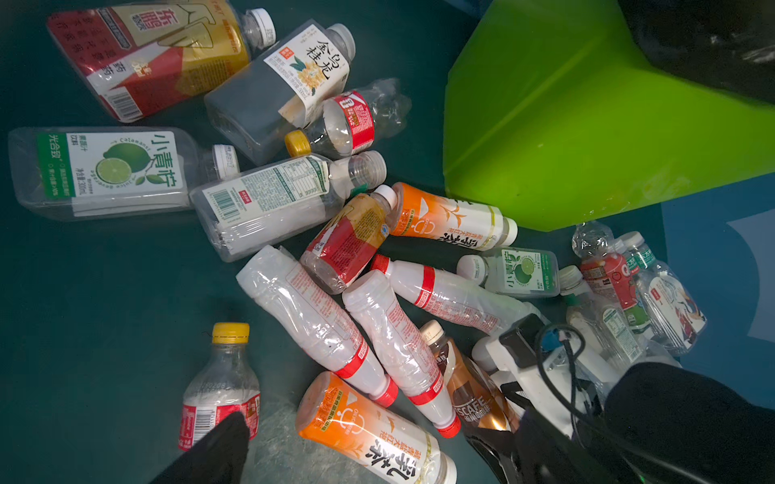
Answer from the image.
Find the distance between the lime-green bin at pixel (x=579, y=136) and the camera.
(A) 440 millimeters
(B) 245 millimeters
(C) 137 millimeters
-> B
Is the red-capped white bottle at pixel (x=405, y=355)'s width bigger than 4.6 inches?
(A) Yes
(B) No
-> B
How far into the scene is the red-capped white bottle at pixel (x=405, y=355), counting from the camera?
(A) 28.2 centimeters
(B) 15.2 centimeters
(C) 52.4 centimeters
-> A
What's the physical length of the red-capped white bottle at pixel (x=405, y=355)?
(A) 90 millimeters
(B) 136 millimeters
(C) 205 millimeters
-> C
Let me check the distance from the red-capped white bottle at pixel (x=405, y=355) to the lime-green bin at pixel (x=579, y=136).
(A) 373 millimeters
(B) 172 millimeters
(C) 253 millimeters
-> C
